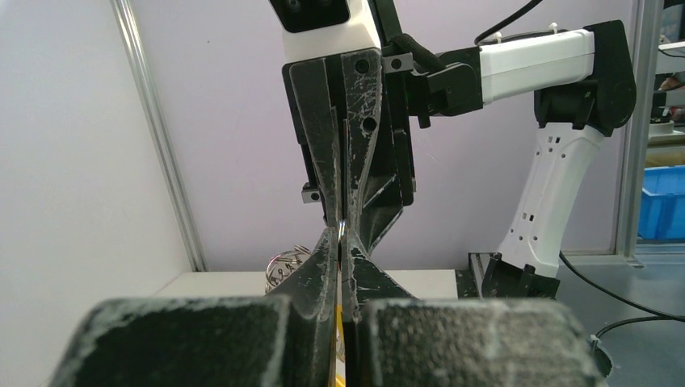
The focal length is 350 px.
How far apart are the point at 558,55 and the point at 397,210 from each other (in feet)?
0.954

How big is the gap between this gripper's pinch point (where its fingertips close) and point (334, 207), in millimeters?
27

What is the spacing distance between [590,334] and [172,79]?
3.218 ft

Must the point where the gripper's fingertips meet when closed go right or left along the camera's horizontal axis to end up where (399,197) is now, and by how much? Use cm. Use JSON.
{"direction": "right", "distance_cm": 3.6}

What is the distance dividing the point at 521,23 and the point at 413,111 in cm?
51.0

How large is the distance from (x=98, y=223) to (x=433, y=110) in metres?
0.726

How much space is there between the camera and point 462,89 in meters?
0.294

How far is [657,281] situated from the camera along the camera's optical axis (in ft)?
2.023

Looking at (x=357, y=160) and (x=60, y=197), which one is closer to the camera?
(x=357, y=160)

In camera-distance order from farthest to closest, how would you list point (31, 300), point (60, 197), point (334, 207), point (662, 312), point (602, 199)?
point (602, 199)
point (60, 197)
point (31, 300)
point (662, 312)
point (334, 207)

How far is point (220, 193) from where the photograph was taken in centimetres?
90.4

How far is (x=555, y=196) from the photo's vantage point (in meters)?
0.423

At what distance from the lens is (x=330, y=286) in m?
0.087

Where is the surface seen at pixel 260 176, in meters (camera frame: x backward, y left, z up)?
(-0.863, 0.210, 0.050)

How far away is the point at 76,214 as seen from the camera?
26.23 inches

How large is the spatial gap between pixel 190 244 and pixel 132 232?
180 millimetres

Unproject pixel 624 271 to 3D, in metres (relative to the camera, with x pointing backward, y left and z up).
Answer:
(-0.657, -0.533, -0.144)

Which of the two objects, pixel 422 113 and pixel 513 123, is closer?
pixel 422 113

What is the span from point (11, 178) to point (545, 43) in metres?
0.796

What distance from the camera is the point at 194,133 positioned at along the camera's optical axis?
34.12 inches

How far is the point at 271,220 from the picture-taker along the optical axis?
0.894 meters

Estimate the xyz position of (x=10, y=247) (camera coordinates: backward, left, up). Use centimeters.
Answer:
(-56.1, 54.5, -8.4)

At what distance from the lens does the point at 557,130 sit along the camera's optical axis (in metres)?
0.425

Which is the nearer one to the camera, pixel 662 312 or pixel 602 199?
pixel 662 312

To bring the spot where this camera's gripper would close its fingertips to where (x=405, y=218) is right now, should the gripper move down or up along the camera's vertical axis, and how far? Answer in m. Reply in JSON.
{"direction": "down", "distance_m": 0.036}

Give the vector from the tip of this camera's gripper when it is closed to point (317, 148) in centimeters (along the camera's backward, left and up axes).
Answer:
(-4.0, 1.3, 4.3)

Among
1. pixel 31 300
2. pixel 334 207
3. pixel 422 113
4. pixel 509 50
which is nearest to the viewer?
pixel 334 207
